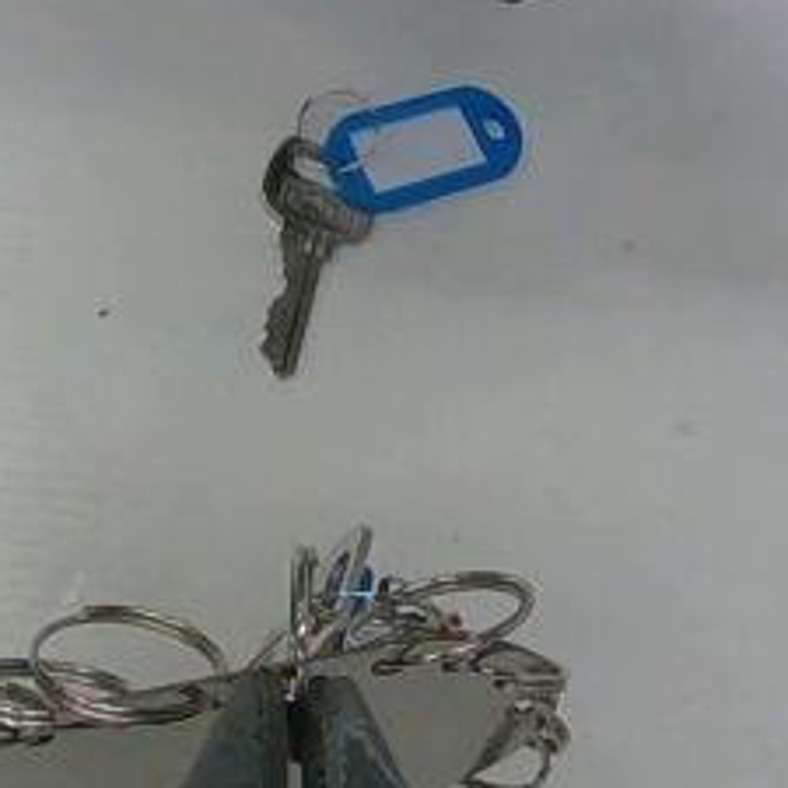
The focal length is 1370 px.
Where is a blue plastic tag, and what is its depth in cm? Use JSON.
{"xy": [362, 138], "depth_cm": 28.6}
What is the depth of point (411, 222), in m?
0.285
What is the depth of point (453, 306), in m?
0.283
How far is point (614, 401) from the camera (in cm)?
29.0
